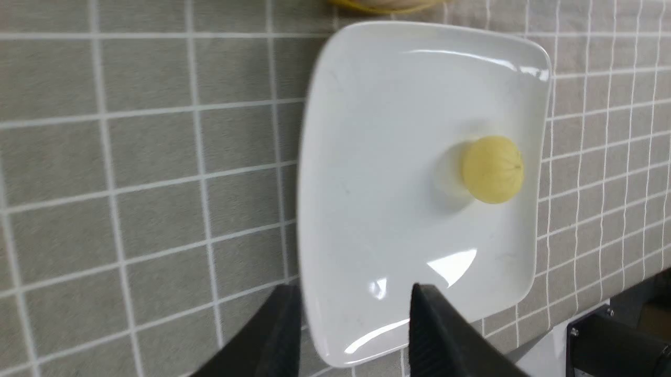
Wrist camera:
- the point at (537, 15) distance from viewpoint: 16.9 inches
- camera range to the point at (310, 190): 11.7 inches
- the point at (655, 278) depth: 24.2 inches
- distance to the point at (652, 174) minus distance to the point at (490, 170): 8.4 inches
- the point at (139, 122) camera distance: 10.2 inches
